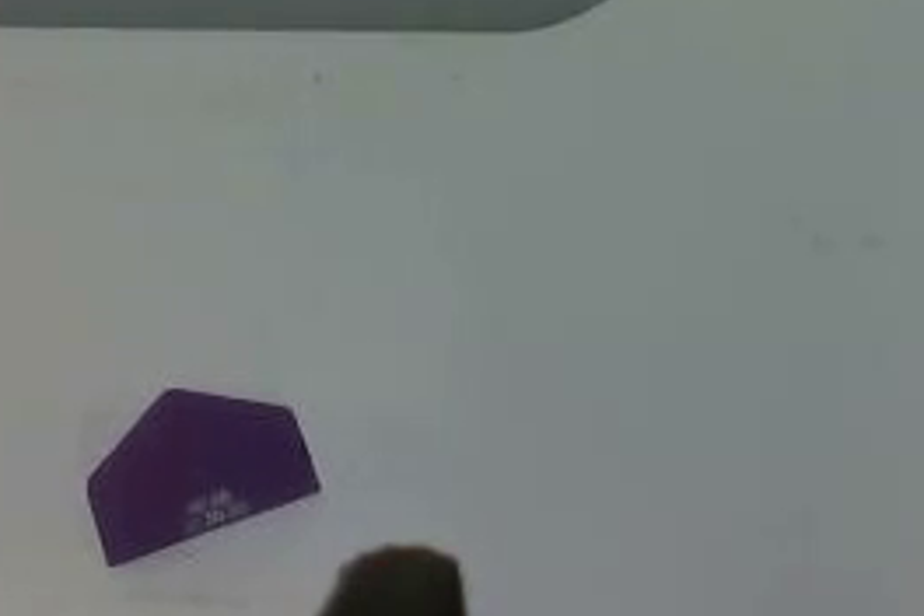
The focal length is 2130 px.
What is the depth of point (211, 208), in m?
0.665
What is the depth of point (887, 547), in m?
0.573
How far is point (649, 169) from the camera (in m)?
0.668
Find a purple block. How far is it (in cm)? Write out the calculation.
Location: (208, 463)
Endpoints: (90, 497), (294, 422)
Span in pixels = √((294 − 90)² + (497 − 422)²) = 217 px
Actual span ≈ 5.9 cm
Distance from the camera = focal length × actual span ÷ span in pixels = 2130 × 5.9 ÷ 217 = 57.9 cm
